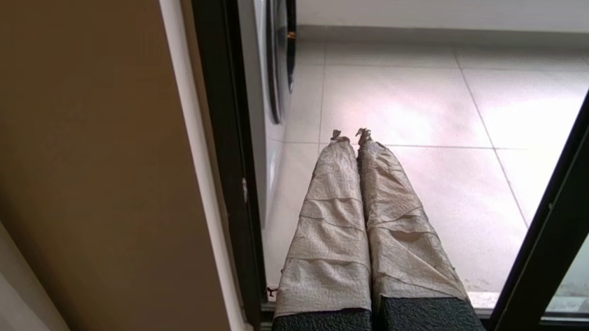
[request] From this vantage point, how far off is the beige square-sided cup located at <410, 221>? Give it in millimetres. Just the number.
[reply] can't see any beige square-sided cup
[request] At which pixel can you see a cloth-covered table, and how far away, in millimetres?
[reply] not in the image
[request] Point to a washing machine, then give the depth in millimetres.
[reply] <270, 26>, 930 millimeters
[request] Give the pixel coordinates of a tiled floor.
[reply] <420, 103>
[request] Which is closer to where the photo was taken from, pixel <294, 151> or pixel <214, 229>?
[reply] pixel <214, 229>
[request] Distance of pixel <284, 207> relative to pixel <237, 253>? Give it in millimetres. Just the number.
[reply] 550
